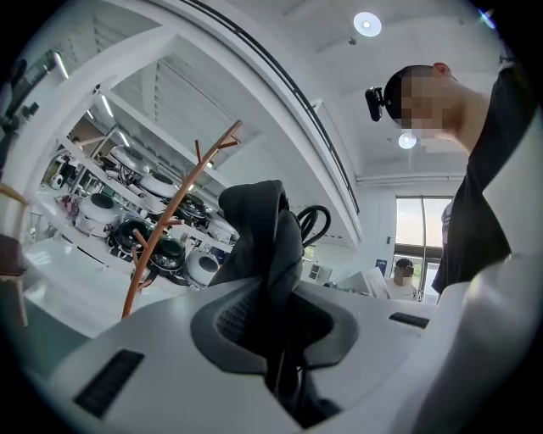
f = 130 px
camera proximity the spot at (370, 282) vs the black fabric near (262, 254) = the black fabric near (262, 254)
